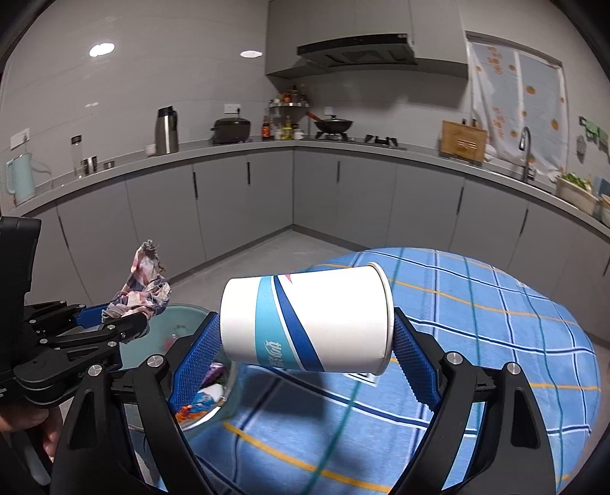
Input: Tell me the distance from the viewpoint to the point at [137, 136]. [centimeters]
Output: around 121.9cm
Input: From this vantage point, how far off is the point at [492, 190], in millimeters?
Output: around 956mm
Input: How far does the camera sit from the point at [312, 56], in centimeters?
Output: around 143.3cm
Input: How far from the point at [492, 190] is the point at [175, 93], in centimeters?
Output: around 220.7cm
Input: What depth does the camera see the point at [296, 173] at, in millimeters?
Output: around 1799mm
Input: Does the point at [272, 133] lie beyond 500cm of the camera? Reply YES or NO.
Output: NO
